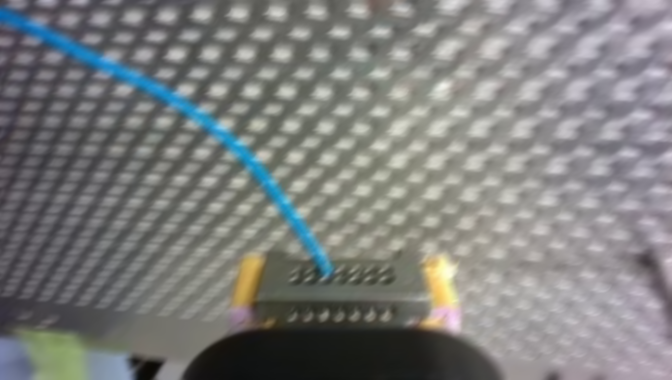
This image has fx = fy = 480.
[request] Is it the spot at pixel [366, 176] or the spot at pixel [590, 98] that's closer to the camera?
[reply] the spot at pixel [590, 98]
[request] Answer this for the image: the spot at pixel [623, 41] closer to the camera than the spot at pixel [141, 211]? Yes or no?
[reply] yes
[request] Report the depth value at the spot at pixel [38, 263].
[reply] 15.2 inches
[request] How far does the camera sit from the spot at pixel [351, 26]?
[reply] 8.8 inches
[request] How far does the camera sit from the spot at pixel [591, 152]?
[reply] 9.1 inches
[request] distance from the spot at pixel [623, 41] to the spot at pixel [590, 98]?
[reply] 1.1 inches
